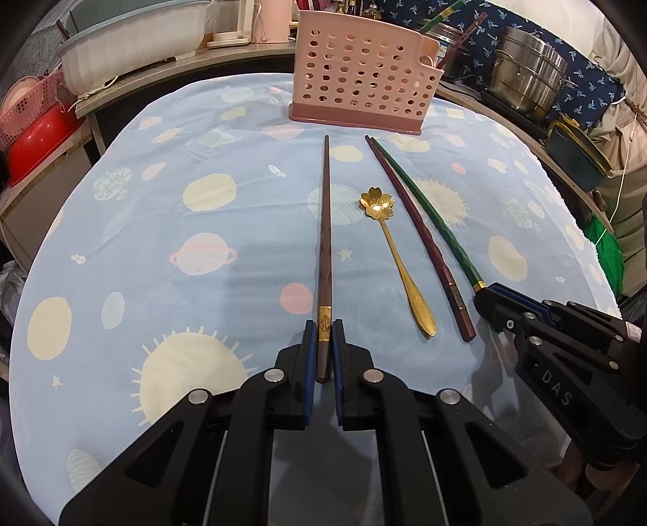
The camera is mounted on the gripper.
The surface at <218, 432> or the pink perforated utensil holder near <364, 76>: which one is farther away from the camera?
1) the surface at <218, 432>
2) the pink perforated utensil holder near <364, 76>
2
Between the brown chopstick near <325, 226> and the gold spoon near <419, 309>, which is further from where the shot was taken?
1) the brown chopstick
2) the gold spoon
1
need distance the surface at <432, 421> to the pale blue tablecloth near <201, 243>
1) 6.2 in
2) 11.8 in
1
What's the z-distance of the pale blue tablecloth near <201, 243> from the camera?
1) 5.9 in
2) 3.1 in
1
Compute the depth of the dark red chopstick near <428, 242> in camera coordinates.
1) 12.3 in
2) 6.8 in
2
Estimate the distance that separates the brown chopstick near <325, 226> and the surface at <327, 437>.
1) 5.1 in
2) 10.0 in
1
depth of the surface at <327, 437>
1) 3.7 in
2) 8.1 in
1
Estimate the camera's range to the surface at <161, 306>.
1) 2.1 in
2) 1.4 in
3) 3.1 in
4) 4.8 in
4
